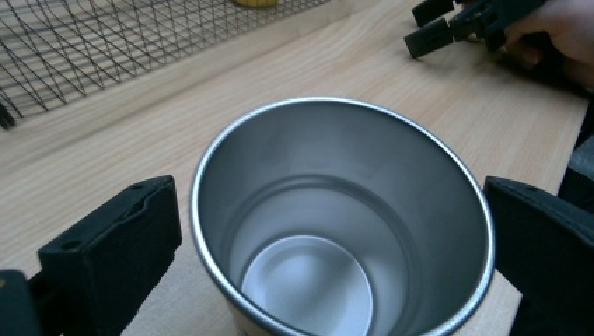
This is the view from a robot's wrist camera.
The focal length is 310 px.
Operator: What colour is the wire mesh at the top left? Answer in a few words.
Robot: Black or dark grey
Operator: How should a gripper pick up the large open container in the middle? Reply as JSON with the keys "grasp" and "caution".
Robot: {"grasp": "Close the two jaws evenly on opposite outer sides, then lift straight up", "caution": "Use only as much force as needed and keep it upright"}
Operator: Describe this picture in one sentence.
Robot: An open, round metal cup stands on a wood-grain surface between two black gripper jaws, with a wire mesh behind it and part of a hand near another black device at the top right.
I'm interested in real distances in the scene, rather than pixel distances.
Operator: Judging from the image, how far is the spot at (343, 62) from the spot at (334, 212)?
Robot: 21 cm
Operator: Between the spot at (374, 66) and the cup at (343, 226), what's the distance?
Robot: 22 cm
